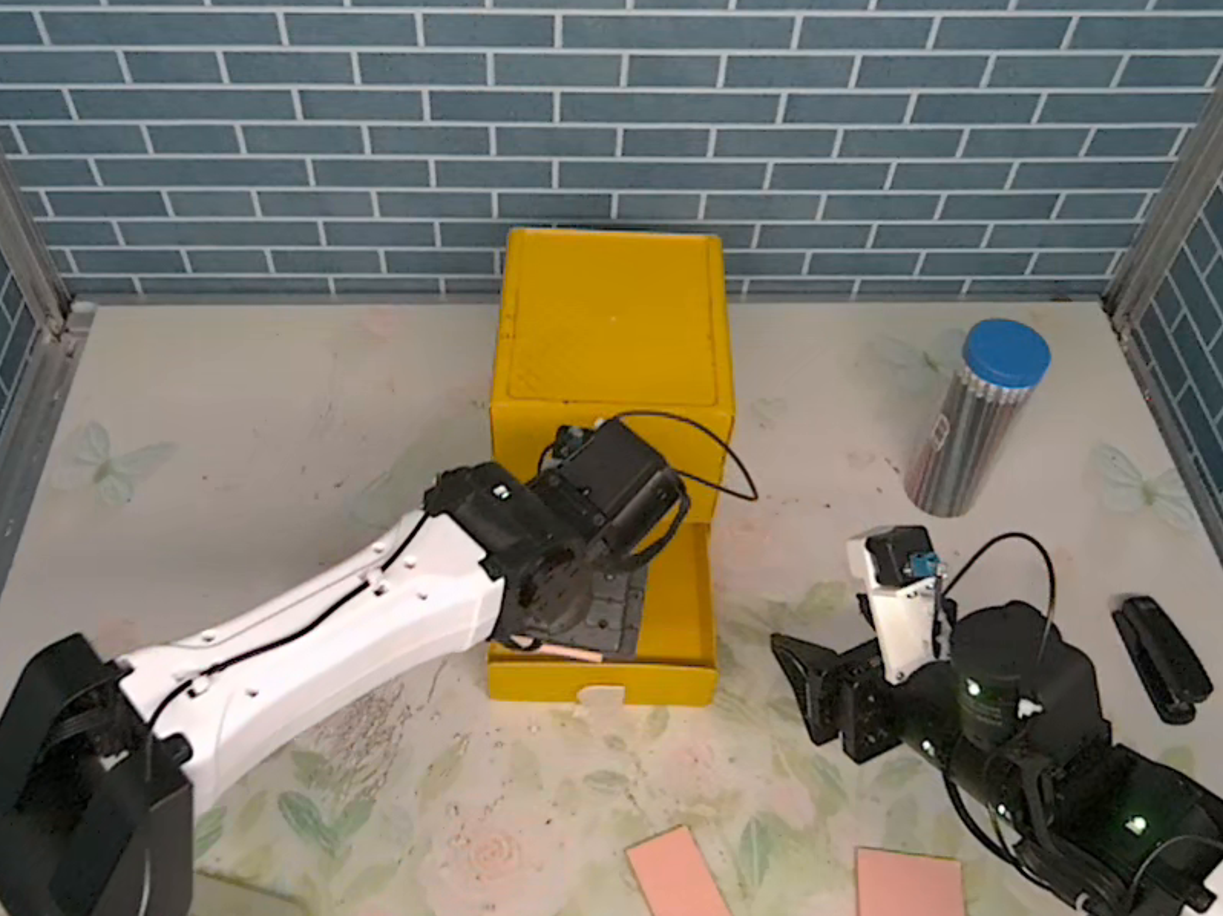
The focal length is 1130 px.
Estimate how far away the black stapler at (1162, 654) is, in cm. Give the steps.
Edges: (1131, 592), (1192, 715)
True span ≈ 10.9 cm
Span in the image = √((1192 − 1131)² + (715 − 592)²) = 137 px
Distance from the camera = focal length × true span ÷ span in the image = 1130 × 10.9 ÷ 137 = 89.9 cm
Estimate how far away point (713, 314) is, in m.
0.92
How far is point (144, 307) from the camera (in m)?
1.26
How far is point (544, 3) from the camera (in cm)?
100.2
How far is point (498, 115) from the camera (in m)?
1.09
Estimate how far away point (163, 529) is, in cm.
109.8
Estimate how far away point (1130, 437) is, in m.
1.14
